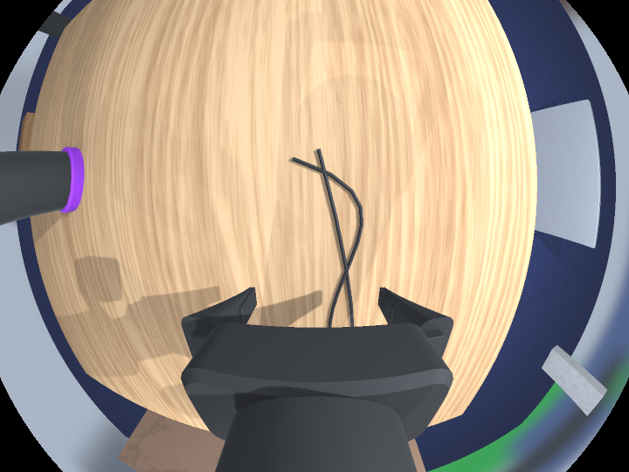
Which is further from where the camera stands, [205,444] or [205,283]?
[205,444]

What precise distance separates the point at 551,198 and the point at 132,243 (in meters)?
1.547

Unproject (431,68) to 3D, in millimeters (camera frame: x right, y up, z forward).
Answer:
(106, 151, 132)

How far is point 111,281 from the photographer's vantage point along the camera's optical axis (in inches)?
7.06

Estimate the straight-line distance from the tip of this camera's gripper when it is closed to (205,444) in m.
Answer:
0.740

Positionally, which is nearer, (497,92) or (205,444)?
(497,92)

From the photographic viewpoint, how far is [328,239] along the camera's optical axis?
166 millimetres

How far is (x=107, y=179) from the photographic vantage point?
0.153m

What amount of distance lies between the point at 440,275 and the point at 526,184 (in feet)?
0.506

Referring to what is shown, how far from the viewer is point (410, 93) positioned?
0.457 feet

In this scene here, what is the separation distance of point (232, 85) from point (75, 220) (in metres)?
0.285

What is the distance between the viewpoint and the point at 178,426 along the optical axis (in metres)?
0.417

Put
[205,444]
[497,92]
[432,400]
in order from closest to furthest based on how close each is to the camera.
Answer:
[432,400] < [497,92] < [205,444]

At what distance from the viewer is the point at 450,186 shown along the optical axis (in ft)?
0.510

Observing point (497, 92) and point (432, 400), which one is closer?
point (432, 400)

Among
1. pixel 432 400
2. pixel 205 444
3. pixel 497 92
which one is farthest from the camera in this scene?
pixel 205 444

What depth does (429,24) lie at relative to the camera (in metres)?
0.118

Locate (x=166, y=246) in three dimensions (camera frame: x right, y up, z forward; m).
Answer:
(-0.139, -0.009, 0.168)

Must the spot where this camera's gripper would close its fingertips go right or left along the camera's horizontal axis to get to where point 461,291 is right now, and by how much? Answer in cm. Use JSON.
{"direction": "right", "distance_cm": 14.7}

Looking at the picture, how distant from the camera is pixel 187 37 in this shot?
0.122m

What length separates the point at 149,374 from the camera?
21.3 centimetres

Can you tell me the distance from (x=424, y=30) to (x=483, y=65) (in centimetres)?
7.6

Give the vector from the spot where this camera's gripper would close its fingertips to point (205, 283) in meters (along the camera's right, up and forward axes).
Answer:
(-0.101, -0.003, 0.040)

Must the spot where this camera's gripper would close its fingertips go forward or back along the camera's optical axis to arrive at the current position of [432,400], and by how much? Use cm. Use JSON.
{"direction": "back", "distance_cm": 9.4}

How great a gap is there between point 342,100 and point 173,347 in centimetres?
31.2

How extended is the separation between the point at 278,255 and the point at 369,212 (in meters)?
0.079

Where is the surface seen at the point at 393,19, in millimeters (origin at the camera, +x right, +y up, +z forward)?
(76, 207, 120)
